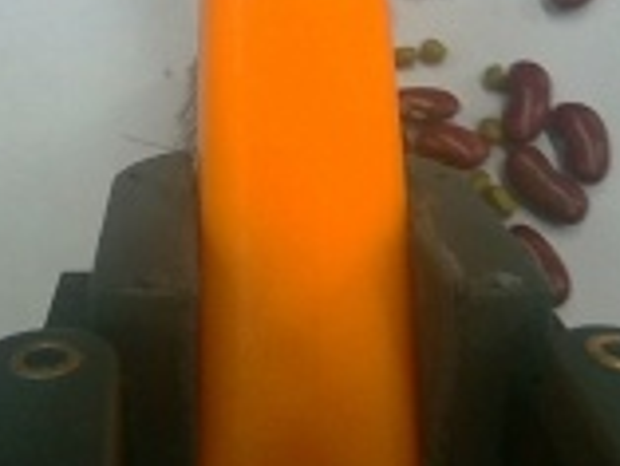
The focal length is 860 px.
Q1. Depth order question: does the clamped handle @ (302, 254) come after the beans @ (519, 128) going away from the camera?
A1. no

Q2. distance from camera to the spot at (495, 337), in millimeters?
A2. 80 millimeters

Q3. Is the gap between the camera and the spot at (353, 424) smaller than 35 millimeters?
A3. no

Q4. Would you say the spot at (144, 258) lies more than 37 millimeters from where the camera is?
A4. yes

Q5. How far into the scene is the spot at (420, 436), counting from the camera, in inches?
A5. 3 inches

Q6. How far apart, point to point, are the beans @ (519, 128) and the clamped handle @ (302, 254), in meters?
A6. 0.09 meters

